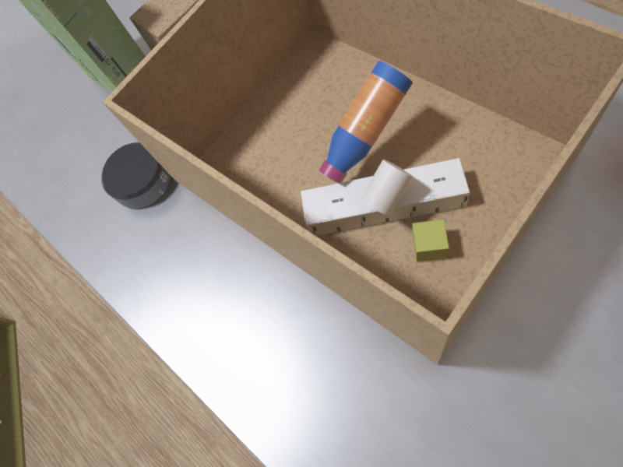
The straight-line distance between the can located at (x=134, y=177) and the bottle located at (x=365, y=120) is 30.6 centimetres.
Measured from the camera, the cube located at (x=430, y=240) is 51.7 centimetres away.
The camera depth at the bottle located at (x=365, y=120) is 51.6 centimetres.
The spot at pixel (x=621, y=78) sits 39.9 centimetres from the camera.
The camera sees the box located at (x=416, y=201) at a depth of 53.4 centimetres.
